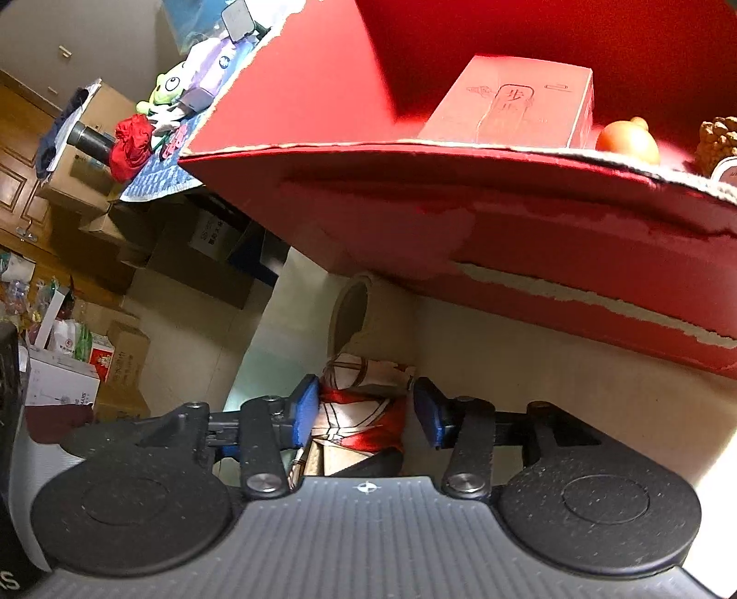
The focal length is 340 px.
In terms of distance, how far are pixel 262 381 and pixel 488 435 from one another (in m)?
0.191

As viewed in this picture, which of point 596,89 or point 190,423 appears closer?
point 190,423

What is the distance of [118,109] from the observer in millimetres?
717

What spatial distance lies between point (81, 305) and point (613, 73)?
2294mm

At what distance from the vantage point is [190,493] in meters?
0.047

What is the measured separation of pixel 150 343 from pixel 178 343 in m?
0.341

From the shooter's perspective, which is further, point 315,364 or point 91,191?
point 91,191

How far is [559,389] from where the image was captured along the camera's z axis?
0.148m

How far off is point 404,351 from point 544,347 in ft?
0.243

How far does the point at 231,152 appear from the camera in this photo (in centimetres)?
10.6

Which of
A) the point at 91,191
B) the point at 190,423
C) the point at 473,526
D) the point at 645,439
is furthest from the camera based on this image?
the point at 91,191

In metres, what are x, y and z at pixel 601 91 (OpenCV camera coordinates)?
(0.172, -0.154, 0.174)

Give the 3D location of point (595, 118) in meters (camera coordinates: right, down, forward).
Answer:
(0.163, -0.130, 0.180)

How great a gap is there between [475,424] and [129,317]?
2225mm

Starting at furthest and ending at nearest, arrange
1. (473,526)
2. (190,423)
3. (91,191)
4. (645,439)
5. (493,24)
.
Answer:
(91,191) > (493,24) > (645,439) > (190,423) > (473,526)

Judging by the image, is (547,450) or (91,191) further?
(91,191)

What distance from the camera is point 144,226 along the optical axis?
929 mm

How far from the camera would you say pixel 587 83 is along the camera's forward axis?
14.6 cm

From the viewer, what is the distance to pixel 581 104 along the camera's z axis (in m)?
0.145

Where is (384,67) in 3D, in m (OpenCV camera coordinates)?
(0.012, -0.194, 0.238)

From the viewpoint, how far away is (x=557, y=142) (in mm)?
146

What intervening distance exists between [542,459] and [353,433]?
98mm

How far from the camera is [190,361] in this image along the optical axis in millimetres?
1377
